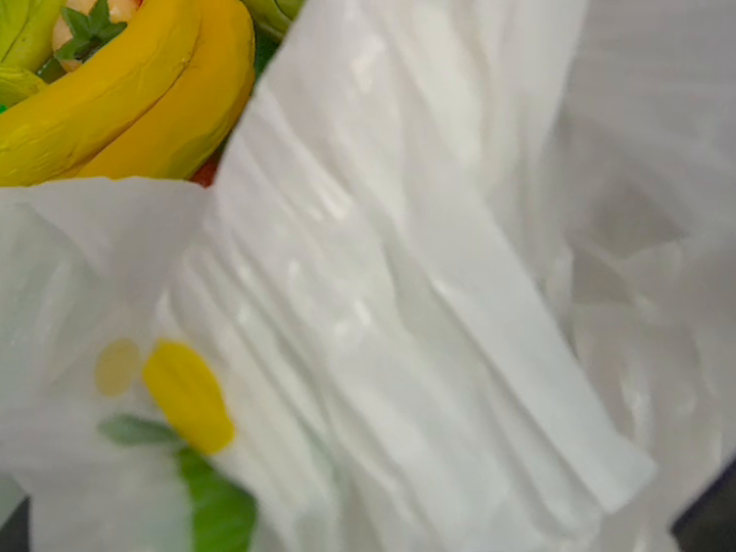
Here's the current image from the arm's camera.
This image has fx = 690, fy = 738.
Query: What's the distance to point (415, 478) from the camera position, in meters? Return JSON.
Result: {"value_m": 0.078}
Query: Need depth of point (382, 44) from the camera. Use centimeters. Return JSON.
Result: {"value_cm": 6.1}
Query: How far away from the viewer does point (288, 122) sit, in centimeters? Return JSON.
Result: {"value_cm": 6.4}
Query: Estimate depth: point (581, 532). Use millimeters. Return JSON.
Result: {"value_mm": 86}
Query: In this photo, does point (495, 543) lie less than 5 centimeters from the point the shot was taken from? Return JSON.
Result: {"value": false}
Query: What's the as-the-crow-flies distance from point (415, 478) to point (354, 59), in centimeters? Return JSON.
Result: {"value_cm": 4.1}
